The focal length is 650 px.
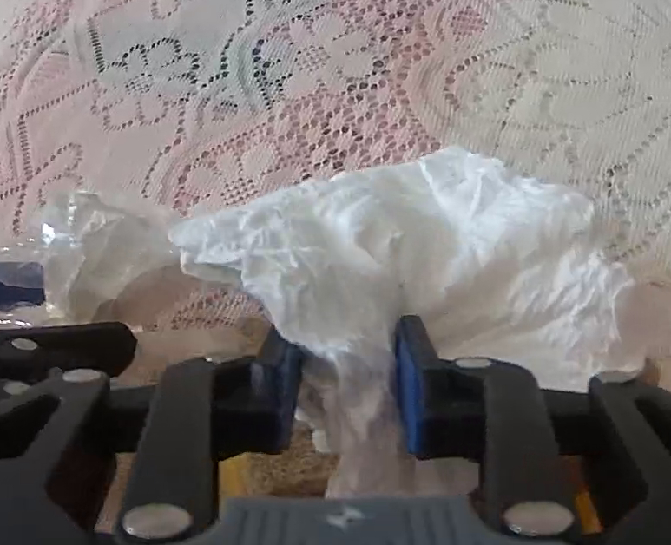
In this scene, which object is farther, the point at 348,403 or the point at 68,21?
the point at 68,21

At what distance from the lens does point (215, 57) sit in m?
0.303

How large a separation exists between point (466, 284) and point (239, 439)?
0.078 meters

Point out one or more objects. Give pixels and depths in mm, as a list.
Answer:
- white crumpled tissue (430, 254): 154 mm

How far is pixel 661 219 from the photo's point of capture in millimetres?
226

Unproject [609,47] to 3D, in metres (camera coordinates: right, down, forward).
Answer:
(0.123, -0.098, 0.260)

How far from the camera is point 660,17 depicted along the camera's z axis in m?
0.261

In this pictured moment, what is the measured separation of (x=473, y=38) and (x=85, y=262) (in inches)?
7.71

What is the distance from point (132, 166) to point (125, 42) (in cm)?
8.5

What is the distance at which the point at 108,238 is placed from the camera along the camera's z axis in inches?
7.20

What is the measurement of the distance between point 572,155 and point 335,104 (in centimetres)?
10.3

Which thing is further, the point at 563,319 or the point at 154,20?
the point at 154,20

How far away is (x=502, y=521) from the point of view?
6.0 centimetres

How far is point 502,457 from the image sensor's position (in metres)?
0.071

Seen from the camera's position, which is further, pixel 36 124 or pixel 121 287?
pixel 36 124

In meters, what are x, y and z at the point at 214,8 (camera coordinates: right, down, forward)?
(-0.064, -0.137, 0.317)

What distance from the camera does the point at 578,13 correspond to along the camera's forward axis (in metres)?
0.270

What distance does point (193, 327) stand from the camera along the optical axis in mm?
214
